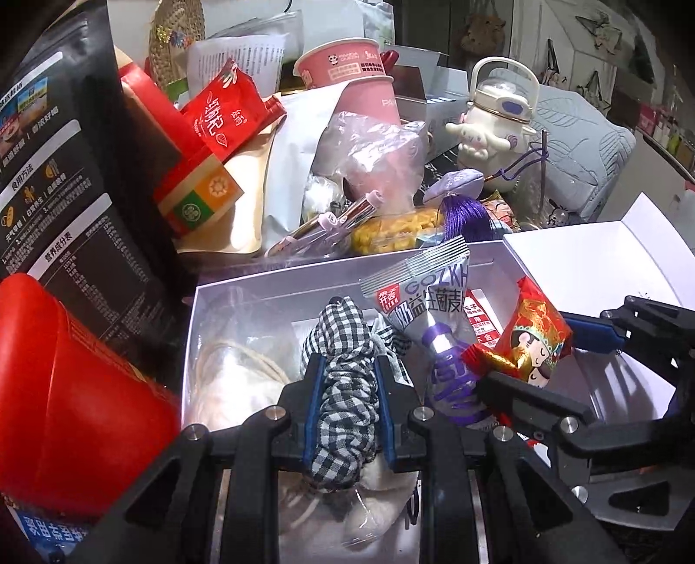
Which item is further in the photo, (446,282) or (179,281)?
(179,281)

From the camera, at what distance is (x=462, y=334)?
0.417ft

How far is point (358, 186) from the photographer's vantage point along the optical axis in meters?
0.164

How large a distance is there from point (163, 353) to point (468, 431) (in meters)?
0.200

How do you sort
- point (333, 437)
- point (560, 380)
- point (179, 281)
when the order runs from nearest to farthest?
point (333, 437) → point (560, 380) → point (179, 281)

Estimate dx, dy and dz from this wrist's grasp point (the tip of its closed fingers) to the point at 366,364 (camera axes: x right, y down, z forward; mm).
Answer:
(9, -4, -20)

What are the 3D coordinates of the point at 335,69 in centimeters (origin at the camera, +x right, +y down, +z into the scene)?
(-0.9, -19.1, 16.7)

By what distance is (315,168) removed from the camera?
0.174 m

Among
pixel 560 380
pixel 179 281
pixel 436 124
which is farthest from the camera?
pixel 436 124

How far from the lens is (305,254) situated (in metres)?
0.171

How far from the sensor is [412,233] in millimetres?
182

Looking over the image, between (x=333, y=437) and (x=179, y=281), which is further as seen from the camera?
(x=179, y=281)

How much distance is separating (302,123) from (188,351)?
179 millimetres

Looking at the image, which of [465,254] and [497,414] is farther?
[465,254]

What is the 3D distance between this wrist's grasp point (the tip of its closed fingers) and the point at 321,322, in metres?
0.023

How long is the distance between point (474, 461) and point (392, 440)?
0.088 ft

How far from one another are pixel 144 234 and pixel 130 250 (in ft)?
0.046

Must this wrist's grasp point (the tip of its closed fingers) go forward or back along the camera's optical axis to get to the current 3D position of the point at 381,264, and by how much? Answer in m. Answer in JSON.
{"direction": "forward", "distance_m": 0.034}

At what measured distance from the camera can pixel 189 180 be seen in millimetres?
121

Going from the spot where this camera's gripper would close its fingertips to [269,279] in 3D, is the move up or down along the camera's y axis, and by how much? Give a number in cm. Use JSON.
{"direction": "up", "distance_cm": 4.3}

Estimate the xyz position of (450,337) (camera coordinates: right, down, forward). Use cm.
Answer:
(4.9, 2.1, 11.7)

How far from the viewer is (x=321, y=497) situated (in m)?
0.079

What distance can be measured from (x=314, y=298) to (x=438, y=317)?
83 mm

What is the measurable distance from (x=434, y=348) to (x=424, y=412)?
0.043m

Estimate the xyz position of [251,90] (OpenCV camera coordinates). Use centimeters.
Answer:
(-8.5, -18.3, 17.8)

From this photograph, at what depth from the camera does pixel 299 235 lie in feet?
0.554

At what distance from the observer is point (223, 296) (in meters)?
0.155
